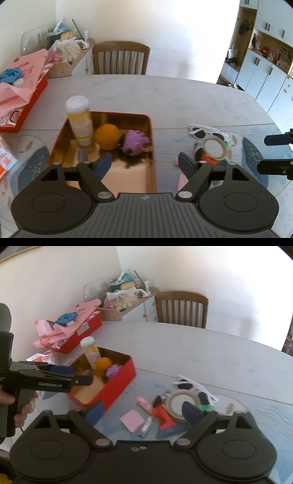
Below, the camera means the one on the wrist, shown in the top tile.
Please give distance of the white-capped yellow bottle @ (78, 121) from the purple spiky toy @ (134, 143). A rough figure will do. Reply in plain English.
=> Measured in 3D, the distance from the white-capped yellow bottle @ (78, 121) to the purple spiky toy @ (134, 143) is 11 cm.
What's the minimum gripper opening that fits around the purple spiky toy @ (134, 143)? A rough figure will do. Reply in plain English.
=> The breadth of the purple spiky toy @ (134, 143) is about 5 cm.
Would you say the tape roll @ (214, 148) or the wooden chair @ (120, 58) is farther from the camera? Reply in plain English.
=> Depth comparison of the tape roll @ (214, 148) and the wooden chair @ (120, 58): the farther is the wooden chair.
